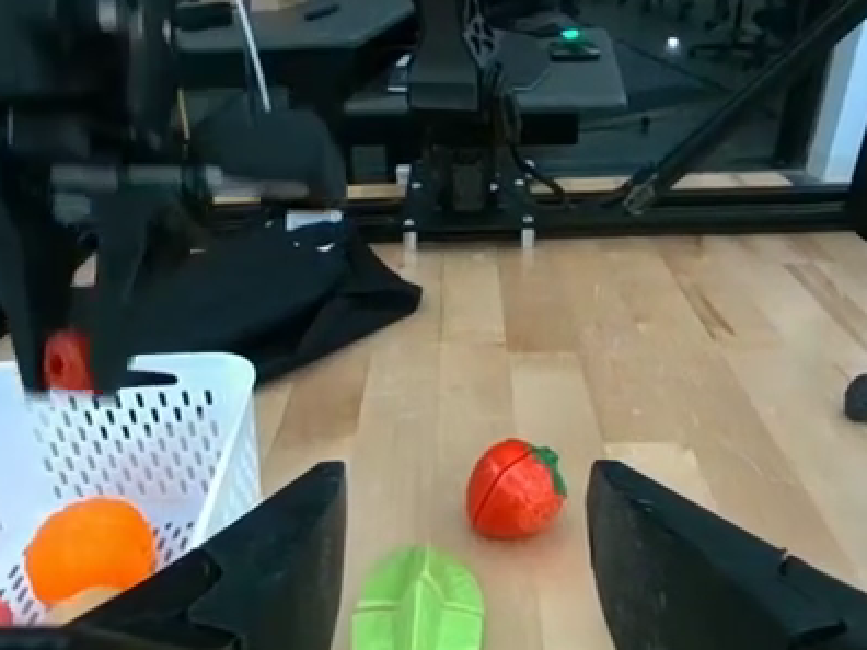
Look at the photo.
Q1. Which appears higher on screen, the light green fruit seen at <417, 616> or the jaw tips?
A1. the jaw tips

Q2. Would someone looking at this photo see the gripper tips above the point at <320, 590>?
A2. yes

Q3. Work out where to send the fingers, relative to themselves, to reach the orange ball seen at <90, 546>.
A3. left by 143 mm, down by 114 mm, forward by 155 mm

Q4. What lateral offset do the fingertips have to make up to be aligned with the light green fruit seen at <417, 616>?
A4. left by 7 mm

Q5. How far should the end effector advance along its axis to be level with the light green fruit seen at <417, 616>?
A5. around 113 mm

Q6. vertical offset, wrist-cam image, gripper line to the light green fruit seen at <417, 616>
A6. down by 115 mm

